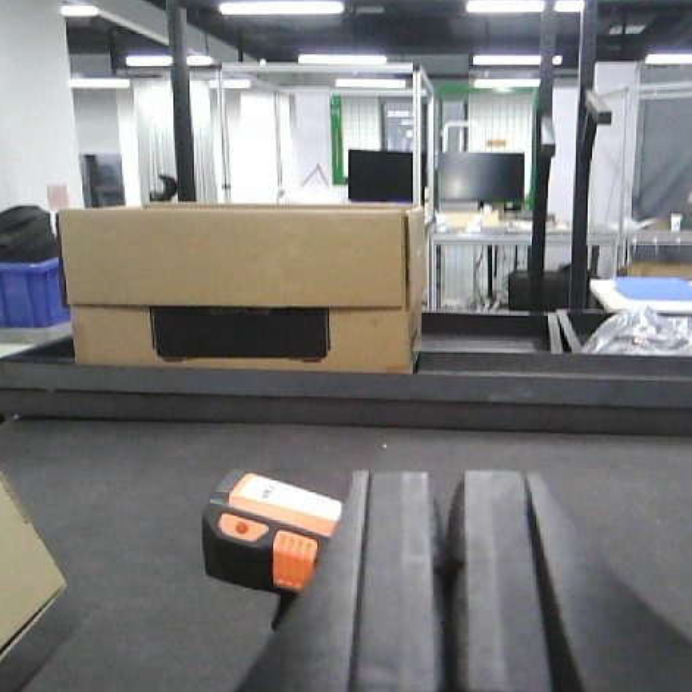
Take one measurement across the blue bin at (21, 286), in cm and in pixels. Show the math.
True span ~ 15.6 cm
Opposite edges: (20, 263), (23, 326)
Span in pixels = sqrt((23 - 20)**2 + (326 - 263)**2) = 63 px
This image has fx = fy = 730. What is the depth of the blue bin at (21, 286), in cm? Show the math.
Distance from the camera = focal length * true span / span in pixels = 730 * 15.6 / 63 = 180.8 cm
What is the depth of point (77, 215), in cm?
96.8
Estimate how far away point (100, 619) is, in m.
0.581
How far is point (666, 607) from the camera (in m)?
0.596
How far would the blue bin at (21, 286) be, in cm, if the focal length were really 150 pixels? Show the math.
Distance from the camera = focal length * true span / span in pixels = 150 * 15.6 / 63 = 37.1 cm
